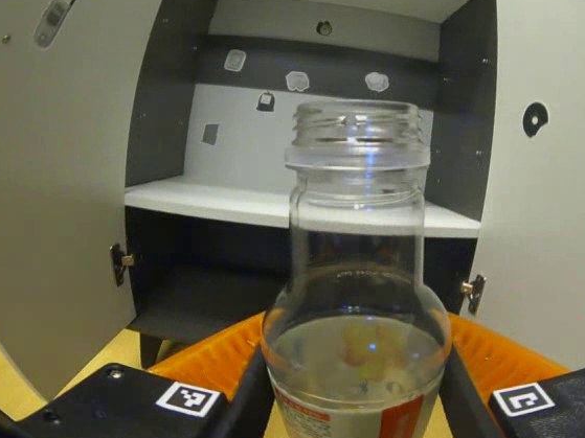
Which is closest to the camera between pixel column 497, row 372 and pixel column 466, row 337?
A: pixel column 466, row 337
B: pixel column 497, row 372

B

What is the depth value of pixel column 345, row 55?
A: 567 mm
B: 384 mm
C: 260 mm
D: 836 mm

A

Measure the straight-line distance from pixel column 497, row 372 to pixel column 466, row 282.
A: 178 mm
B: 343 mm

B

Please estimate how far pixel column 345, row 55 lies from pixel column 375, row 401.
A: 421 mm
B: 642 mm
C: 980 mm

B

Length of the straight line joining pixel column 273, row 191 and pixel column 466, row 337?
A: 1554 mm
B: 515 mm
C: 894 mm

B

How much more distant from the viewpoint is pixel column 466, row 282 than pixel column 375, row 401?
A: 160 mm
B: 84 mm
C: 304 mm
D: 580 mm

C

